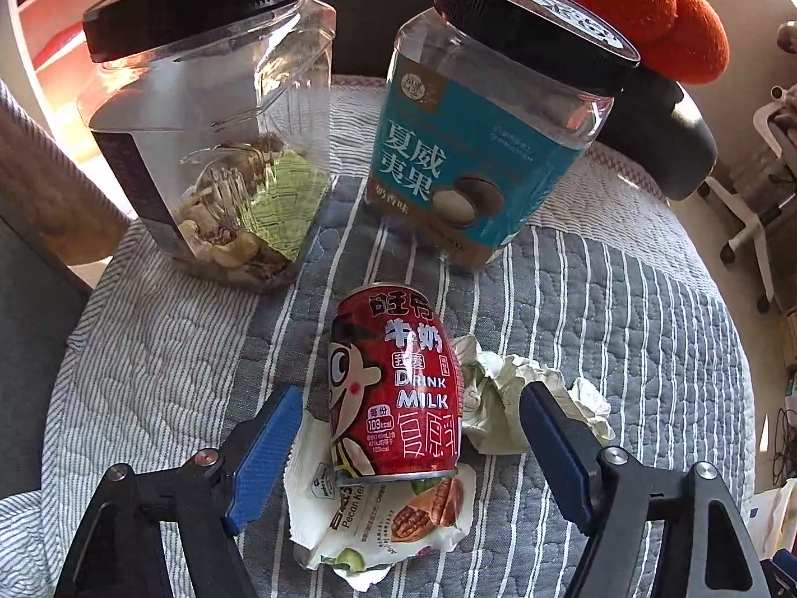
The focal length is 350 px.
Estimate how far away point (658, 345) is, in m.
0.227
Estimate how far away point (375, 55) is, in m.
0.276
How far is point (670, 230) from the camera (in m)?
0.294
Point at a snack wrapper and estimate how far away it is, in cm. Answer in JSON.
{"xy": [379, 522], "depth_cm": 13.5}
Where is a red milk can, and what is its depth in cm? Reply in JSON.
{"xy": [393, 388], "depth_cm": 12.3}
